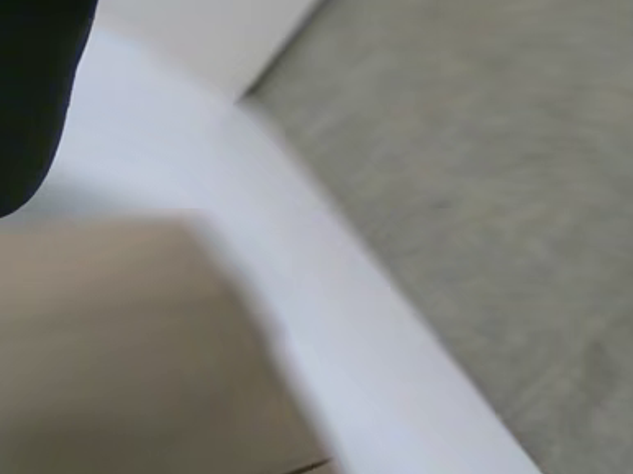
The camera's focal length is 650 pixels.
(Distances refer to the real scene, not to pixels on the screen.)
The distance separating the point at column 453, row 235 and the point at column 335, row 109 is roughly 10 in.
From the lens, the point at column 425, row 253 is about 28 in away.
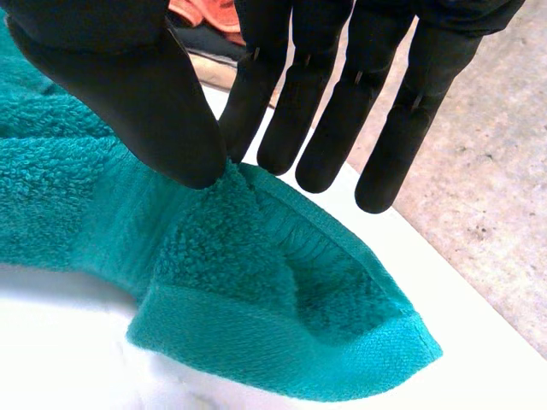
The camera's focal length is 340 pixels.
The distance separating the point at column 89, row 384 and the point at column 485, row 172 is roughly 23 in.
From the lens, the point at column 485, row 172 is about 21 in away.
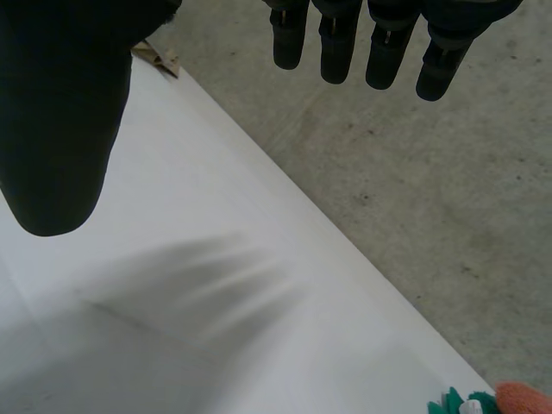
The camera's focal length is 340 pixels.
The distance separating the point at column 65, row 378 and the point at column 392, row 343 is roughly 14 in.
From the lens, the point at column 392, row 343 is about 15 in away.
